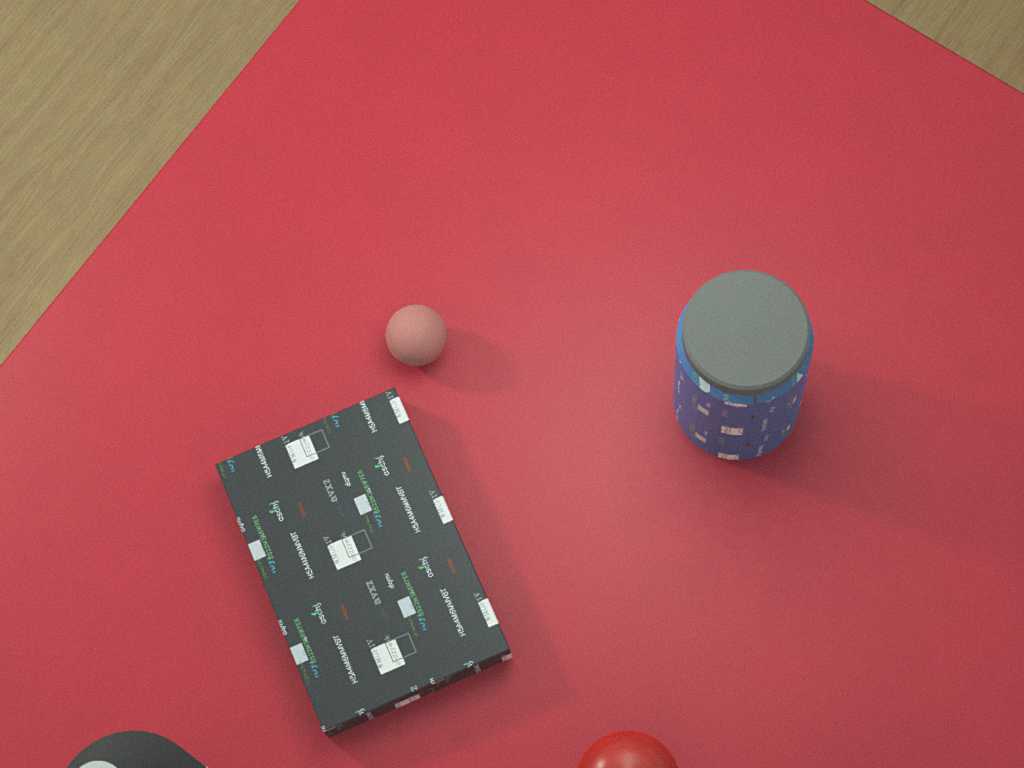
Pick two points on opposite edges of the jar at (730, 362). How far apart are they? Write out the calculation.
True size ~ 8.4 cm
Edges: (676, 350), (805, 379)
Apparent size = sqrt((805 - 676)**2 + (379 - 350)**2) = 132 px
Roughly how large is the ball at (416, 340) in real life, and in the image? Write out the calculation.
True size ~ 4.2 cm
Edges: (416, 305), (416, 365)
Apparent size = 365 - 305 = 60 px
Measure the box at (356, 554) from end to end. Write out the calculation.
True size ~ 20.5 cm
Edges: (301, 427), (419, 697)
Apparent size = sqrt((419 - 301)**2 + (697 - 427)**2) = 295 px
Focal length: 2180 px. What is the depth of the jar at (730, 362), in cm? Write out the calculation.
Depth = focal length * true size / apparent size = 2180 * 8.4 / 132 = 138.7 cm
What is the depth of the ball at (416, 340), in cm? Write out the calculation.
Depth = focal length * true size / apparent size = 2180 * 4.2 / 60 = 152.6 cm
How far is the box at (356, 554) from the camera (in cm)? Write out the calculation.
Depth = focal length * true size / apparent size = 2180 * 20.5 / 295 = 151.5 cm
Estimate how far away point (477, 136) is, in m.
1.596
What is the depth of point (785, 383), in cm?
138.2
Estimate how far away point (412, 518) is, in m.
1.478
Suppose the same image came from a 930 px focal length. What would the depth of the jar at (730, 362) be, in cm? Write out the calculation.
Depth = focal length * true size / apparent size = 930 * 8.4 / 132 = 59.2 cm
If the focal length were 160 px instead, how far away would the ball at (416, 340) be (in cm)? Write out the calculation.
Depth = focal length * true size / apparent size = 160 * 4.2 / 60 = 11.2 cm
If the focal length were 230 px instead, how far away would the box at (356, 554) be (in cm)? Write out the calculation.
Depth = focal length * true size / apparent size = 230 * 20.5 / 295 = 16.0 cm
